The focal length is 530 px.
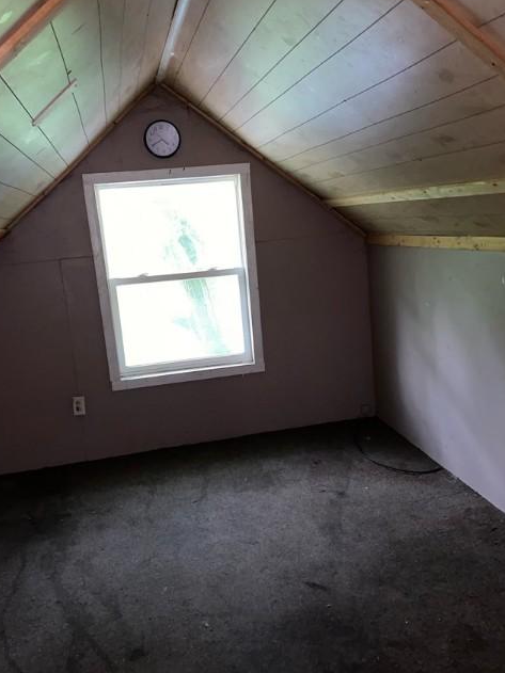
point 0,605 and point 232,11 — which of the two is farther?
point 0,605

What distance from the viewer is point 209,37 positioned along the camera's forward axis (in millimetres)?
2072

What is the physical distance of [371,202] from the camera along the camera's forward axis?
9.53 feet

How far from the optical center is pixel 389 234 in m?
3.31

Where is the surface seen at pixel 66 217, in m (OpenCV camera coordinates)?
(-1.15, -0.74, 3.25)

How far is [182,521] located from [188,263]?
1.62 metres

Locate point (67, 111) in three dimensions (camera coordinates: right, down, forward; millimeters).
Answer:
(-745, -908, 2122)

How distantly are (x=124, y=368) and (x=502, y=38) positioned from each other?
2.84 metres

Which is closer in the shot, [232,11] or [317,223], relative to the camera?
[232,11]

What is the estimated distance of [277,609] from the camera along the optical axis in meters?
2.08

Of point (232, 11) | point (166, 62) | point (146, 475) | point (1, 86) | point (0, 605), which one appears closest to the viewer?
point (1, 86)

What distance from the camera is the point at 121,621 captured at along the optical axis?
2077 millimetres

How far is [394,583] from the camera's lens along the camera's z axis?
85.2 inches

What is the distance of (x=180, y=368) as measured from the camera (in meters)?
3.59

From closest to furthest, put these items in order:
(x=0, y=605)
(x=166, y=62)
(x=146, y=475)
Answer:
1. (x=0, y=605)
2. (x=166, y=62)
3. (x=146, y=475)

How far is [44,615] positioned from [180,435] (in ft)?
5.30

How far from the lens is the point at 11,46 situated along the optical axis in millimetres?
1185

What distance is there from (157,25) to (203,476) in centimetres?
238

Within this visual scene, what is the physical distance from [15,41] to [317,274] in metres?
2.68

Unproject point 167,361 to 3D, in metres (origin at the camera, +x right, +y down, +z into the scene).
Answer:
(-0.58, 0.17, 3.58)

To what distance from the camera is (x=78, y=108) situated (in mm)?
2210

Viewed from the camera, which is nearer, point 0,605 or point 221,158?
point 0,605

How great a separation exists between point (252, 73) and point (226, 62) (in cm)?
17
